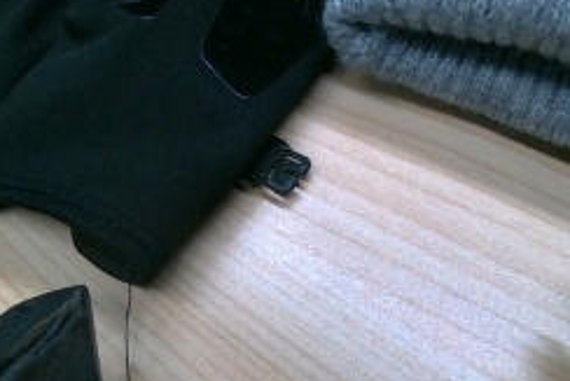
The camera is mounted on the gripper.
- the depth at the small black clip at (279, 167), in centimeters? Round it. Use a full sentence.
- From the lens, the small black clip at (279, 167) is about 12 centimeters away.
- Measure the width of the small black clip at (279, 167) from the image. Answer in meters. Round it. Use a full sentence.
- The span of the small black clip at (279, 167) from edge to edge is 0.01 meters.
